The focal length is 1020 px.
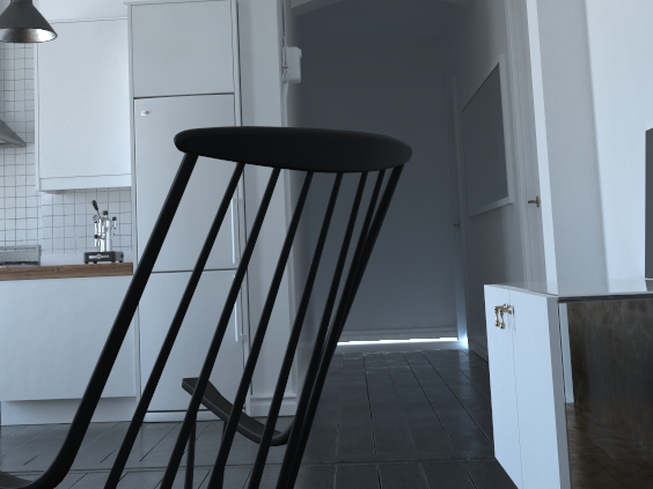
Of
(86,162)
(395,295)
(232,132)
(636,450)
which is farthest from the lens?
(395,295)

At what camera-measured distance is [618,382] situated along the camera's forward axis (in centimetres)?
728

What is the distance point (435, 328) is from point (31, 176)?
513 centimetres

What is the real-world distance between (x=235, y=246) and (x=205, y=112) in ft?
2.55

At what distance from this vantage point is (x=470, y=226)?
29.0ft

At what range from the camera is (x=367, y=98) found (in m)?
10.6

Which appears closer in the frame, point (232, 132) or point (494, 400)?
point (232, 132)

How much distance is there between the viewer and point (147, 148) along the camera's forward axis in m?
5.71

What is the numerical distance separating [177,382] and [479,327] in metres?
3.61

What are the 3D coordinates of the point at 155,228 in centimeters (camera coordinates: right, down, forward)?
(-20, -2, 117)

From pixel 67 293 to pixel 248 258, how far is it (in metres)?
4.72

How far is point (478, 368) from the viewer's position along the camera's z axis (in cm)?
772

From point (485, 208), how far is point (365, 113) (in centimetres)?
328

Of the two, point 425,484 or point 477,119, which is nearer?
point 425,484

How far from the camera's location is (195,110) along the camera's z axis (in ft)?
18.7

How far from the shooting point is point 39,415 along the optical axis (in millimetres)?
5792

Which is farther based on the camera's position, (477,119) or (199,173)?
(477,119)

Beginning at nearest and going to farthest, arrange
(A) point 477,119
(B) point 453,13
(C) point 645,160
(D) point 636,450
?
(C) point 645,160 < (D) point 636,450 < (A) point 477,119 < (B) point 453,13

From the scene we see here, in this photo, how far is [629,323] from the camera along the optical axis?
7.42 m

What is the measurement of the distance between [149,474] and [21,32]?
106 inches

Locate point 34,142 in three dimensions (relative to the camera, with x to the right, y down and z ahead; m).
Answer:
(-1.92, -0.67, 6.59)

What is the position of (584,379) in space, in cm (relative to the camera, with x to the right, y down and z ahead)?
(176, 91, 718)

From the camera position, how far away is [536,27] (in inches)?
170
